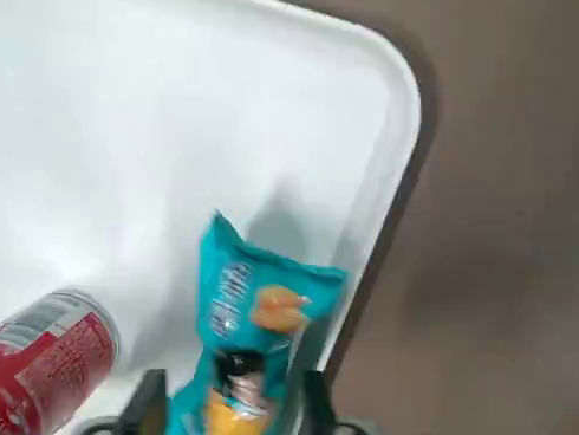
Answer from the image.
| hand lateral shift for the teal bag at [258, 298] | 0.7 centimeters right |
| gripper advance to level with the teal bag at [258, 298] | 1.4 centimeters |
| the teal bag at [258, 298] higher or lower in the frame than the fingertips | higher |
